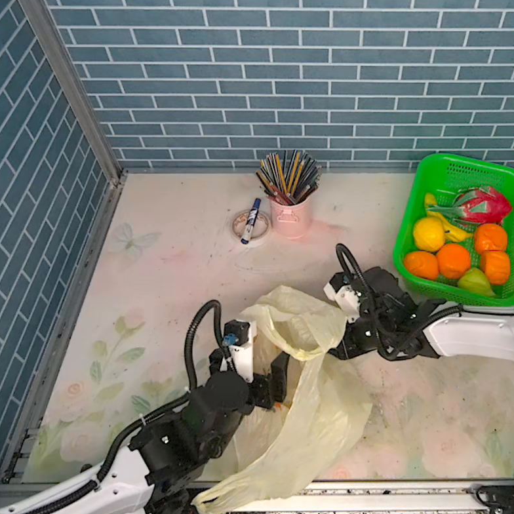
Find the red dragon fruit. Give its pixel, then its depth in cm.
(478, 205), 106.8 cm
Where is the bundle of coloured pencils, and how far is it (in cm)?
(290, 178), 105.6 cm
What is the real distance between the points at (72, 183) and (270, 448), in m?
0.752
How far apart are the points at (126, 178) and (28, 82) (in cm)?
34.5
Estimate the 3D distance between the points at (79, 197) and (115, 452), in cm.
71.3
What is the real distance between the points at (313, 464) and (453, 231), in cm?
57.4
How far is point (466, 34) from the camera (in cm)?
98.7
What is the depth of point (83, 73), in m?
1.052
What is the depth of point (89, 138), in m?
1.155
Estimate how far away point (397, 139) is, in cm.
119.5
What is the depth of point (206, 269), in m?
1.054
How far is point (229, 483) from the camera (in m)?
0.652
